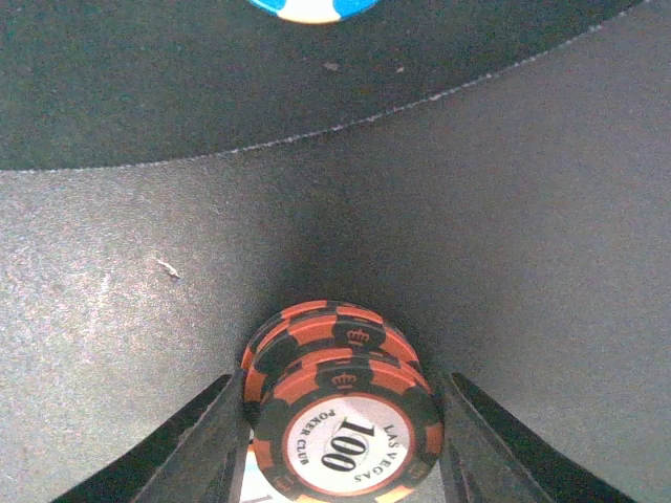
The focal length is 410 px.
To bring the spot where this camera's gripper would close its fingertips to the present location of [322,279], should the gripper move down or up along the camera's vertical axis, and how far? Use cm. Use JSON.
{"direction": "up", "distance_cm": 2.7}

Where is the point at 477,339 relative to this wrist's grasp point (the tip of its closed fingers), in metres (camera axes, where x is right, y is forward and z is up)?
(0.032, 0.002, 0.013)

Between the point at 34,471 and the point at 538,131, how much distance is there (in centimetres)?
14.4

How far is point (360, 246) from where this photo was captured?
8.8cm

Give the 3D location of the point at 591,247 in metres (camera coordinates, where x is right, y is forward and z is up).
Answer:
(0.058, 0.090, 0.001)

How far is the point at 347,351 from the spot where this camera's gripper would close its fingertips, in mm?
21

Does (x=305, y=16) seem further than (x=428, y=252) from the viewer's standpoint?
No

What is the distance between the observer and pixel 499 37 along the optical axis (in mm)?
73

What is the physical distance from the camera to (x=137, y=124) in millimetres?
75

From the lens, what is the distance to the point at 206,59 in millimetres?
72

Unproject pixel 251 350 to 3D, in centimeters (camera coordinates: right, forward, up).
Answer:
(-1.7, 8.9, -2.1)

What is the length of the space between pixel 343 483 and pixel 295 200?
6.1cm

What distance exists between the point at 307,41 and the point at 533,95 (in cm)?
4.4

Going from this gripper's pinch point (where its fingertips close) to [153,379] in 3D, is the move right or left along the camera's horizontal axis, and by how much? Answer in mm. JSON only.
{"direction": "left", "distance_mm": 45}

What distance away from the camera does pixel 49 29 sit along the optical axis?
0.069m

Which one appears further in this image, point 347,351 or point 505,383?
point 505,383

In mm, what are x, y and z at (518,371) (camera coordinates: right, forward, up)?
(46, 101, -29)

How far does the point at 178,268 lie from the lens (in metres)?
0.088

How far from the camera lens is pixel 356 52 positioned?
2.87 inches

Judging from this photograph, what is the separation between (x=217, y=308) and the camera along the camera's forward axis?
0.091 m

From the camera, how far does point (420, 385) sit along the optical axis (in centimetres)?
8.0

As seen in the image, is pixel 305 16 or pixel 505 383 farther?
pixel 505 383

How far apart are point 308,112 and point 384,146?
0.053 ft

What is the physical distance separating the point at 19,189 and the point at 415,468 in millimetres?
99
